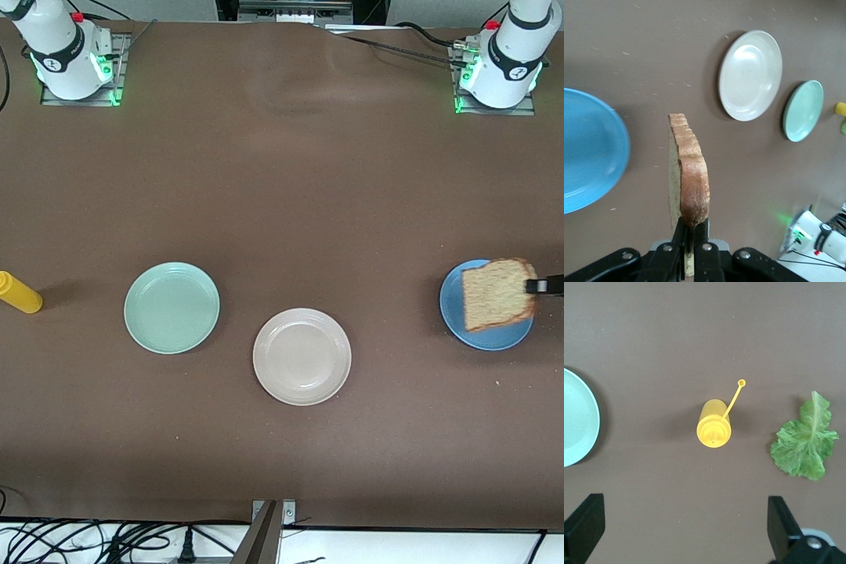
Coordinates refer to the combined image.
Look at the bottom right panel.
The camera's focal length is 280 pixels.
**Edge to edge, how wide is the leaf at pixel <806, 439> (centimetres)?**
10.4 centimetres

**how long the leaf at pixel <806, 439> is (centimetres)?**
16.0 centimetres

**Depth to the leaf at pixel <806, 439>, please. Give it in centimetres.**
50.8 centimetres

